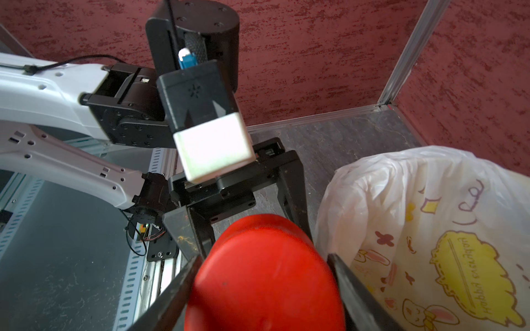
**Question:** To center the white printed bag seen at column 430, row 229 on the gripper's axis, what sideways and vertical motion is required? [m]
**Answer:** You'd move 0.200 m to the right and 0.079 m down.

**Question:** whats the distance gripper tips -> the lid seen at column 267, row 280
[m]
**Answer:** Around 0.025 m, I'd say.

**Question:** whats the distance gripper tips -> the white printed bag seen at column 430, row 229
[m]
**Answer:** Around 0.239 m, I'd say.

